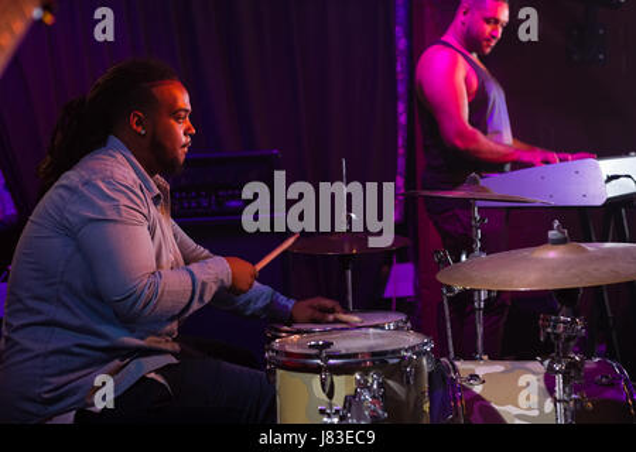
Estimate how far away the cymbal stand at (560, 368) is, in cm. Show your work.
Opposite edges: (562, 314), (562, 423)
Actual span ≈ 28.0 cm
Span in the image = 423 − 314 = 109 px
Focal length ≈ 700 px
Distance = focal length × actual span / span in the image = 700 × 28.0 / 109 = 179.8 cm
